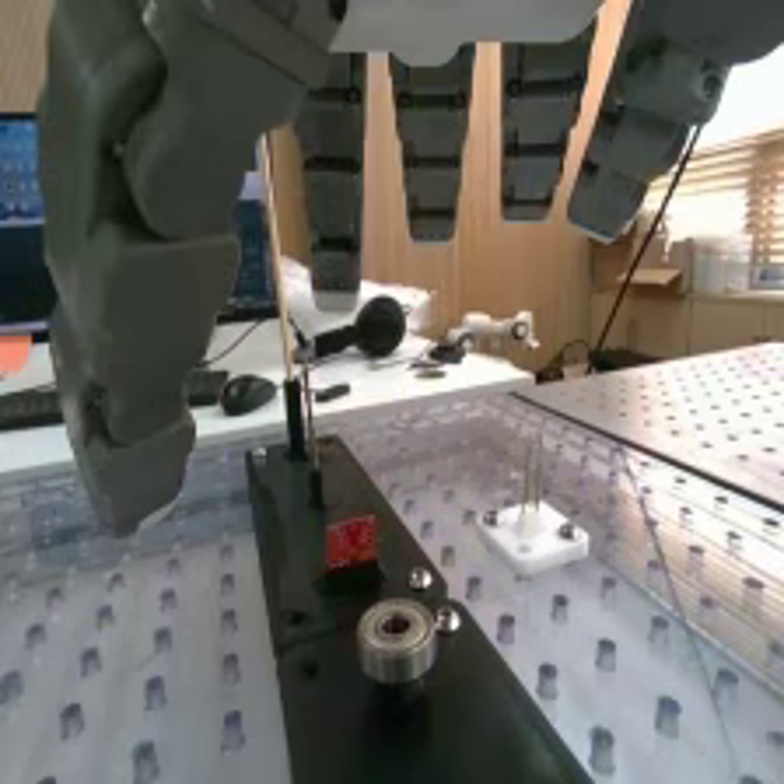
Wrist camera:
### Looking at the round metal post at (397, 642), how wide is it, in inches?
1

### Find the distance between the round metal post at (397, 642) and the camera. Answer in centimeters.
14

